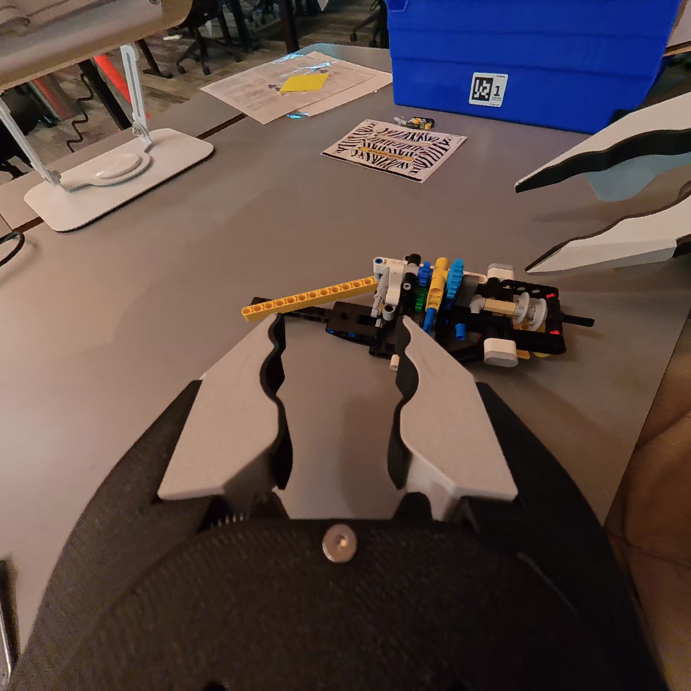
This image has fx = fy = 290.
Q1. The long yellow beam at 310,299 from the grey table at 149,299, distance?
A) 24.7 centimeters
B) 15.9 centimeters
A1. B)

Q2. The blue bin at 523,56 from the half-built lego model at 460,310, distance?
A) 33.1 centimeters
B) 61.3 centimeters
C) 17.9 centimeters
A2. A)

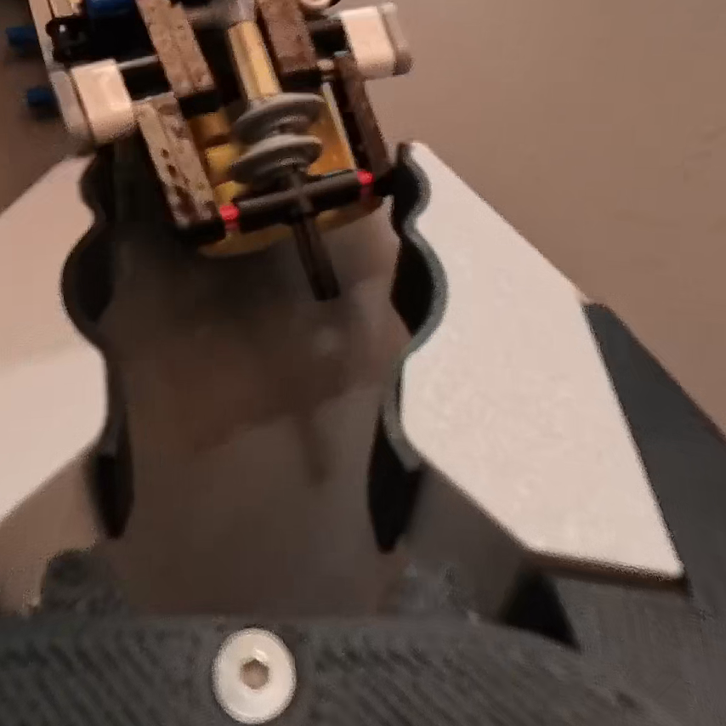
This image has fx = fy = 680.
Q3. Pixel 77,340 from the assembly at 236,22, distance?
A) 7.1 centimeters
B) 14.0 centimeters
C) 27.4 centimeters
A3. A)

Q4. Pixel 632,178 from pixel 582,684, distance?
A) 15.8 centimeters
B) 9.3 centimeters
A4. A)

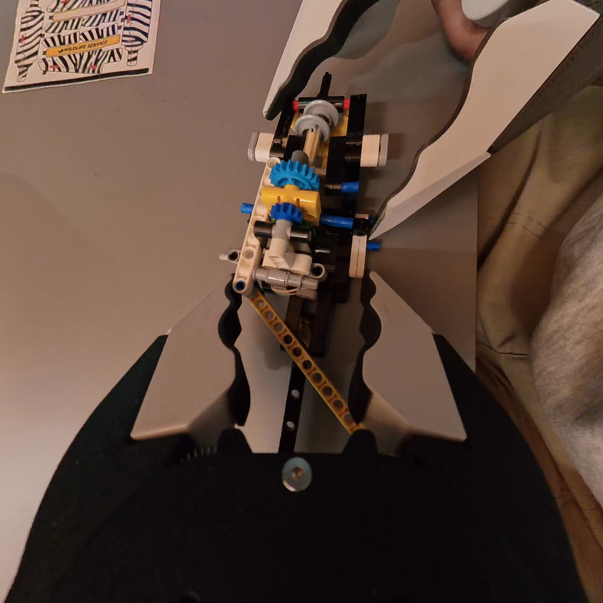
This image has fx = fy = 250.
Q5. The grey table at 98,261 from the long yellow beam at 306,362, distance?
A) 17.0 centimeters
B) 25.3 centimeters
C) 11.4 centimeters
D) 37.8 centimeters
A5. A)

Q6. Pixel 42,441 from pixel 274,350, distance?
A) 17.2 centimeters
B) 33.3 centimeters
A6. A)

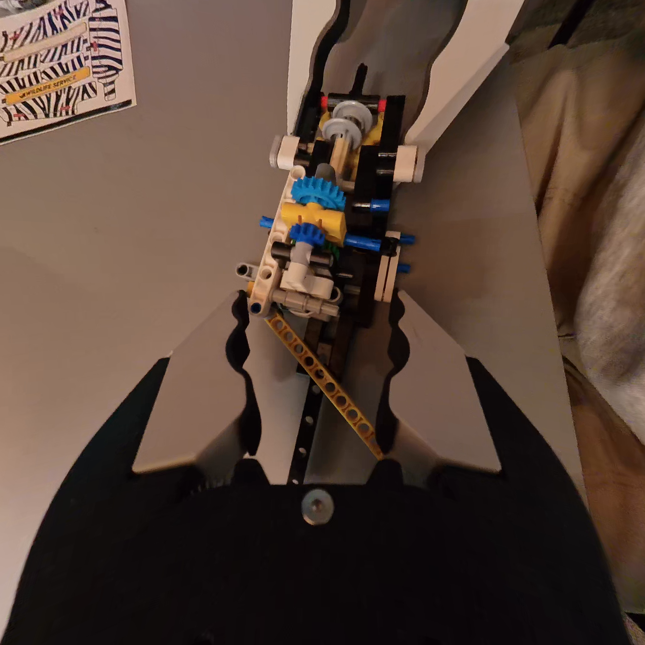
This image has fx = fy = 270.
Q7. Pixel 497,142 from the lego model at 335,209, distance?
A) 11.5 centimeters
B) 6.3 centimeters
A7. A)

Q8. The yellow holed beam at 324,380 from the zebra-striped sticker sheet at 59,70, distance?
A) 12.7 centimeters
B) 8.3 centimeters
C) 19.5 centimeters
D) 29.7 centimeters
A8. D)

